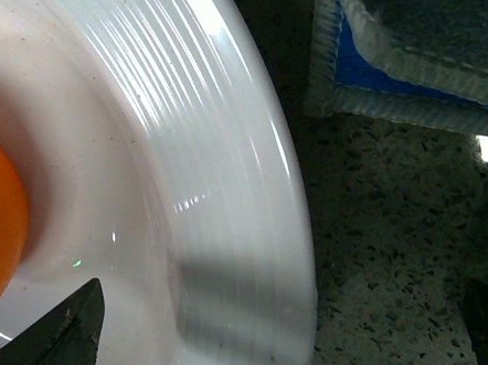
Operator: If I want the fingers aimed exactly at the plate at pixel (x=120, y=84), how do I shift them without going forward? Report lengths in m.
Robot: Go 0.029 m to the left and 0.047 m up.
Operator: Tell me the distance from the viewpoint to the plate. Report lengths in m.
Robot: 0.080 m.
